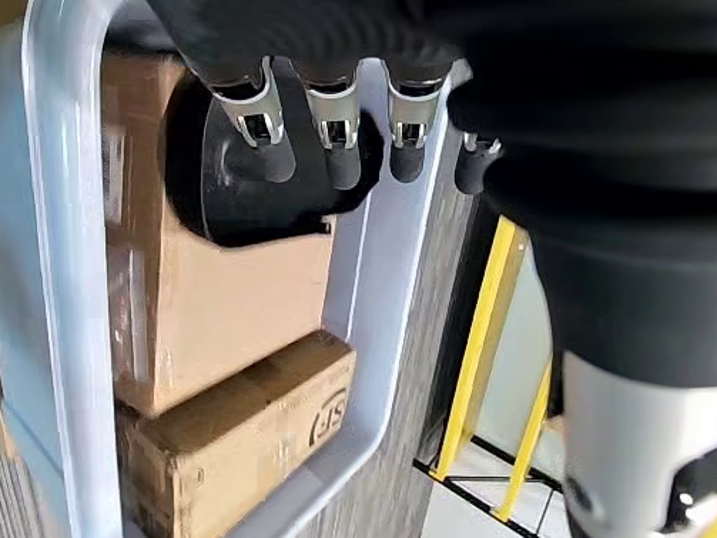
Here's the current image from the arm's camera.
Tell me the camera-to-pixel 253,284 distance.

16.6 inches

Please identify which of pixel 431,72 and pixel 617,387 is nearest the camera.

pixel 617,387

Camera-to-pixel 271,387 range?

18.3 inches

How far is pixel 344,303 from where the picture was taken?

21.4 inches

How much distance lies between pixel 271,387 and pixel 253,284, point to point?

4.6 inches

